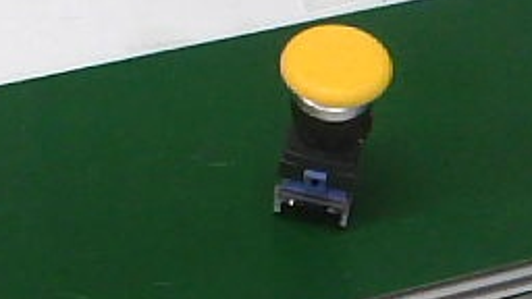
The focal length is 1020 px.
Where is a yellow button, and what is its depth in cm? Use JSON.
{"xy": [333, 65], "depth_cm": 34.8}
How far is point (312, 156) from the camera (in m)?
0.368
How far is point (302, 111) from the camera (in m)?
0.357
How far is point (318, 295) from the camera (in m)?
0.380
